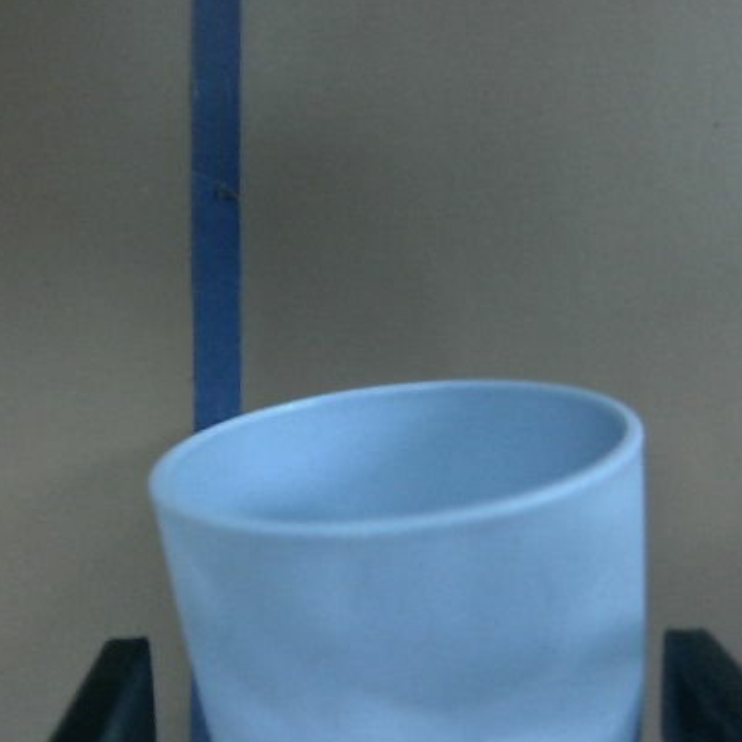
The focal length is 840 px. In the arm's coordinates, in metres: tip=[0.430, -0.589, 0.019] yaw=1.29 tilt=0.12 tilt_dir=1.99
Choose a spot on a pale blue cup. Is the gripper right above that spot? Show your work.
Pale blue cup: pixel (410, 585)
Spot straight below the gripper: (402, 654)
Error right in the image ≈ -0.002 m
Error up in the image ≈ 0.020 m
Image right, in the arm's axes = (cos(yaw), sin(yaw)) = (cos(1.29), sin(1.29)) = (0.277, 0.961)
Image up, in the arm's axes = (-sin(yaw), cos(yaw)) = (-0.961, 0.277)
Move = error right × image right + error up × image up = -0.002 × (0.277, 0.961) + 0.020 × (-0.961, 0.277) = (-0.020, 0.004) m
Goal = tip + move = (0.430, -0.589) + (-0.020, 0.004) = (0.410, -0.585) m
Length of the move = √((-0.020)² + 0.004²) = 0.02040 m
Lined up (within 0.02 m)? 0.02040 ≥ 0.02, so no
